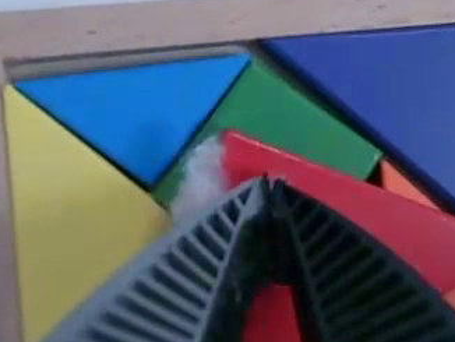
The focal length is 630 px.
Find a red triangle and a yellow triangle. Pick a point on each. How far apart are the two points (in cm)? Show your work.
Red triangle: pixel (416, 232), depth ≈ 13.0 cm
Yellow triangle: pixel (81, 218), depth ≈ 12.5 cm
Gap across the image ≈ 6.7 cm
Depth gap = 13.0 - 12.5 = 0.5 cm
Total distance = √(gap across the image² + depth gap²) = √(6.7² + 0.5²) = 6.7 cm
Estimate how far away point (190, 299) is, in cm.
9.3
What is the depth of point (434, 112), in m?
0.137
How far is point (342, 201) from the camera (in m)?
0.129
